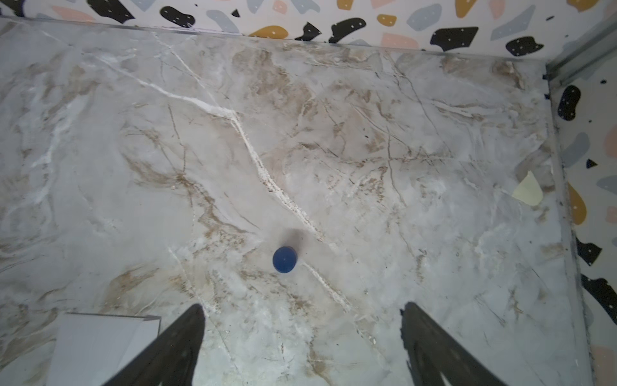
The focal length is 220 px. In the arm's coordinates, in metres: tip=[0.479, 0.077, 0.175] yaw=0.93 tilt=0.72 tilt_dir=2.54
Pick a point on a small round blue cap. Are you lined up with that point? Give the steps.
Small round blue cap: at (284, 259)
Going straight down, the gripper lands at: (306, 275)
Gap right in the image ≈ -0.023 m
Gap up in the image ≈ 0.018 m
Image right, in the arm's axes = (cos(yaw), sin(yaw)) = (cos(0.93), sin(0.93)) = (0.598, 0.802)
Image up, in the arm's axes = (-sin(yaw), cos(yaw)) = (-0.802, 0.598)
Move = gap right · image right + gap up · image up = -0.023 · (0.598, 0.802) + 0.018 · (-0.802, 0.598) = (-0.028, -0.008) m
New position = tip + move = (0.479, 0.077) + (-0.028, -0.008) = (0.451, 0.069) m
Length of the move = √((-0.028)² + (-0.008)²) = 0.029 m
Lined up (within 0.02 m)? 0.029 ≥ 0.02, so no
